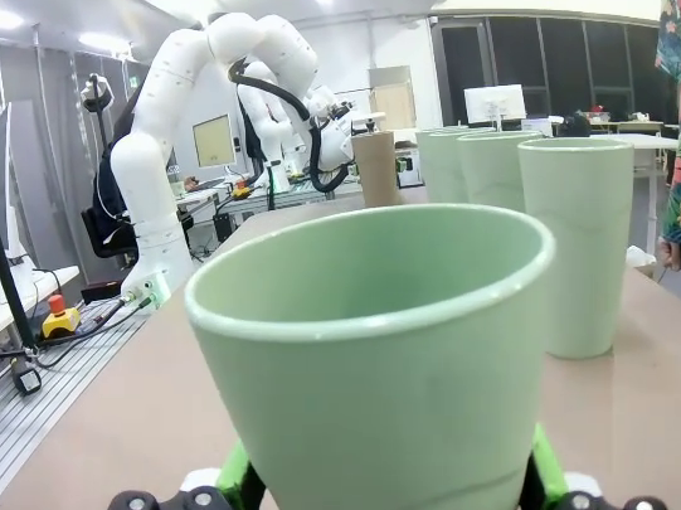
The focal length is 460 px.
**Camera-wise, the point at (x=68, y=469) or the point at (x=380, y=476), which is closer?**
The point at (x=380, y=476)

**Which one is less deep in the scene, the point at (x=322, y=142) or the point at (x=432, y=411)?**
The point at (x=432, y=411)

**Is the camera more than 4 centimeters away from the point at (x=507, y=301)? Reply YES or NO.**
YES

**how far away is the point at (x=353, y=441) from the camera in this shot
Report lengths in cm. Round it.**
~7 centimeters

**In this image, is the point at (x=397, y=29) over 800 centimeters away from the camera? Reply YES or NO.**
NO

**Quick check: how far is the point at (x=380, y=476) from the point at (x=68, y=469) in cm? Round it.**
~33 centimeters

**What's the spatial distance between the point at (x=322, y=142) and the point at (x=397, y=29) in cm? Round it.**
~510 centimeters

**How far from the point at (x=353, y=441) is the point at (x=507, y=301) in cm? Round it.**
~3 centimeters

